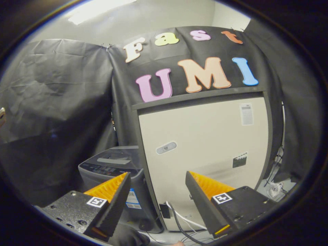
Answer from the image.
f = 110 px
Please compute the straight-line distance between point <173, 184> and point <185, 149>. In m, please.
0.090 meters
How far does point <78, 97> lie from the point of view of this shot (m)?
0.464 meters
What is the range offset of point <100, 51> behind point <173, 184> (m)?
0.386 meters
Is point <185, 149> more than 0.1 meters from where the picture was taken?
Yes
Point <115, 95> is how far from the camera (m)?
0.651 meters
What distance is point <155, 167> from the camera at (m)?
0.200 meters
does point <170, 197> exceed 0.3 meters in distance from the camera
No
